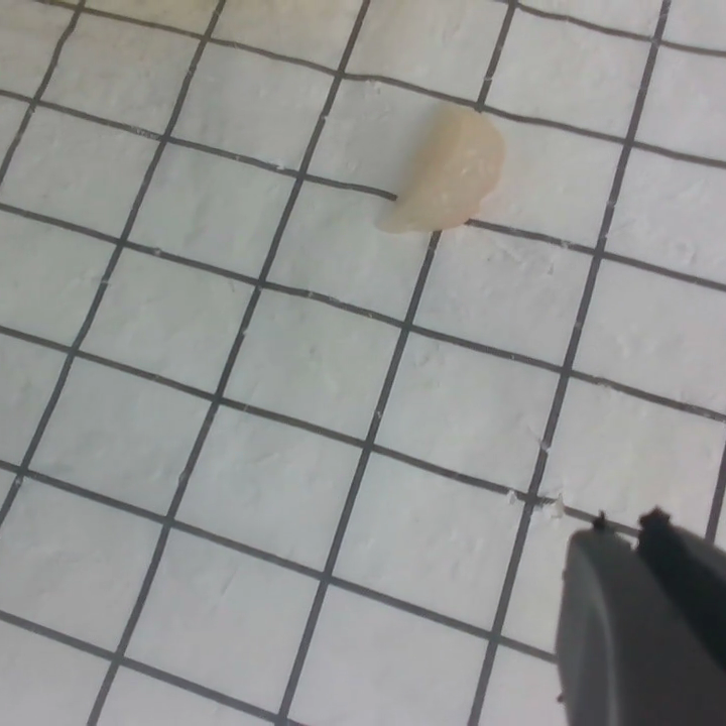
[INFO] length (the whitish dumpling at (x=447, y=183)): 4.4 centimeters
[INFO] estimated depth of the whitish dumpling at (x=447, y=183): 28.9 centimeters
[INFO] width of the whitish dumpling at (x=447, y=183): 2.6 centimeters
